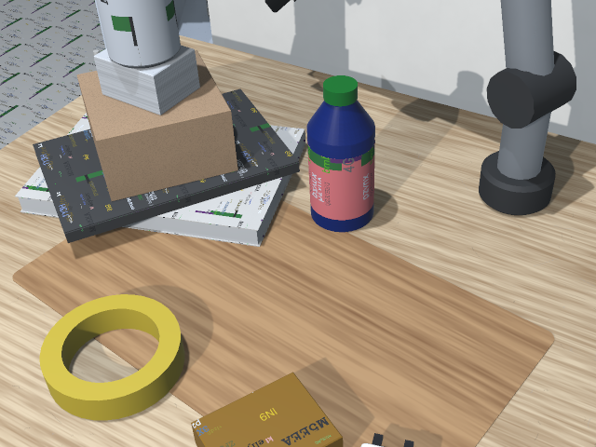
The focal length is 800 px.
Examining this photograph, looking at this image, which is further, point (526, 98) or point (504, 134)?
point (504, 134)

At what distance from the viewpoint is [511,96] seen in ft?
2.265

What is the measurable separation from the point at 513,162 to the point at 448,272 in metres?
0.124

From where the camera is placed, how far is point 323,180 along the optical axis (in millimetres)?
720

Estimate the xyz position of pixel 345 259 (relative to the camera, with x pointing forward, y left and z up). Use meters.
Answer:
(0.724, -0.043, -0.033)

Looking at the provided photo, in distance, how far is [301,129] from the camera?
85.2 centimetres

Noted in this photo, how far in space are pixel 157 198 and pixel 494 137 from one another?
369 mm

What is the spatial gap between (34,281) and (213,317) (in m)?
0.173

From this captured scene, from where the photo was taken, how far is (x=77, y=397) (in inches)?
23.21

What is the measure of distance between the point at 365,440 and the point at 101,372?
0.715 ft

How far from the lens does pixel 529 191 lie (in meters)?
0.738

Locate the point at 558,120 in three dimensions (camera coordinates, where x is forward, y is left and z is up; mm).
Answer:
(961, -315, 125)

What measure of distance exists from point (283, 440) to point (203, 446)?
0.185 ft

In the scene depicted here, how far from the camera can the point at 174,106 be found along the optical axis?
0.743m

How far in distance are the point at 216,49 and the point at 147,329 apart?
49.4 cm

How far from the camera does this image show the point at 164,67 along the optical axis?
28.16 inches

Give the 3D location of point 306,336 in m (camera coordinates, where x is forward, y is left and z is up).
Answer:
(0.656, -0.007, -0.093)

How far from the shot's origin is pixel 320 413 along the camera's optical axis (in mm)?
565

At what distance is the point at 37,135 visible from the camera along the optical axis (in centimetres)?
90.7
